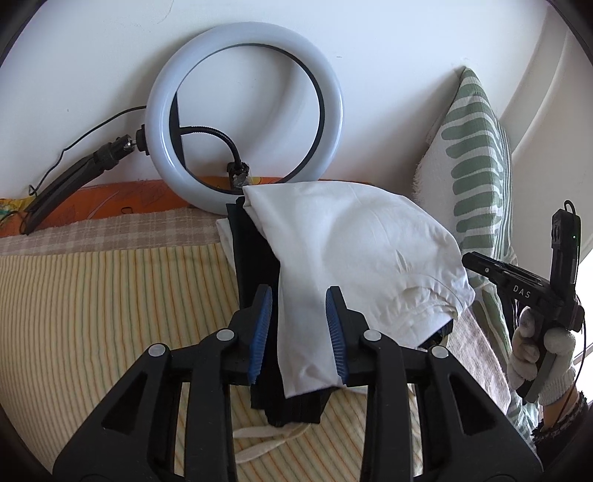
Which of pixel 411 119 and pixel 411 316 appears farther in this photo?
pixel 411 119

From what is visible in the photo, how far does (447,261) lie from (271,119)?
0.292 meters

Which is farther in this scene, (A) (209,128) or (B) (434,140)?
(B) (434,140)

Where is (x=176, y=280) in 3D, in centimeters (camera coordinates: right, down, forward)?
(-11.7, 4.4, 19.4)

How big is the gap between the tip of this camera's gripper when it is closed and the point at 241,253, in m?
0.073

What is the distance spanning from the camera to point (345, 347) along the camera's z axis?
0.240 feet

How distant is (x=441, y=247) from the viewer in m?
0.237

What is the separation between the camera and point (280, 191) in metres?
0.204

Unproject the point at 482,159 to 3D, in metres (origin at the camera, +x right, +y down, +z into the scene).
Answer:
(0.399, -0.164, 0.350)

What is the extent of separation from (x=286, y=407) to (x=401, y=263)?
0.160 metres

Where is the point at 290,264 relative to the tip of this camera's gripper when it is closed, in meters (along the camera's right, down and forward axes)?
(-0.005, -0.015, 0.023)

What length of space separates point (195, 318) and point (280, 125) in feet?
0.863

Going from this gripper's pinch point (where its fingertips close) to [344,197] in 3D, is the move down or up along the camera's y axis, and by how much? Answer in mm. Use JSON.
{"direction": "up", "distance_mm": 73}

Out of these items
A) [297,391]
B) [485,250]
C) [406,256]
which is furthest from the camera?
[485,250]

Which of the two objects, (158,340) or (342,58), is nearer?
(158,340)

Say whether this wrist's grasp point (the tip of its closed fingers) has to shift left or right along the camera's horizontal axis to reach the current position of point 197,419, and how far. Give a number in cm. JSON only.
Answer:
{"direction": "left", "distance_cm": 2.5}

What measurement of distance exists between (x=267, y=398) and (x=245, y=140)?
29.3 centimetres

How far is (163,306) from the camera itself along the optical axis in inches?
6.82

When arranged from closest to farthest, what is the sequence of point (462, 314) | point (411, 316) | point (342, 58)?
point (411, 316) < point (342, 58) < point (462, 314)

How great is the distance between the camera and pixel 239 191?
281mm

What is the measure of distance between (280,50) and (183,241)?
244mm

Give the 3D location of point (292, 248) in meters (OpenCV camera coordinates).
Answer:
(-0.003, 0.009, 0.162)

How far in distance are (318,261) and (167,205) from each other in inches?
8.11

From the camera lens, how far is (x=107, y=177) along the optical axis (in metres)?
0.220

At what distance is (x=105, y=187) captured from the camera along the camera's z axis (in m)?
0.229

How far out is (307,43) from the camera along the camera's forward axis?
193 millimetres

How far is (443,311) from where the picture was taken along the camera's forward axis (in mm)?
203
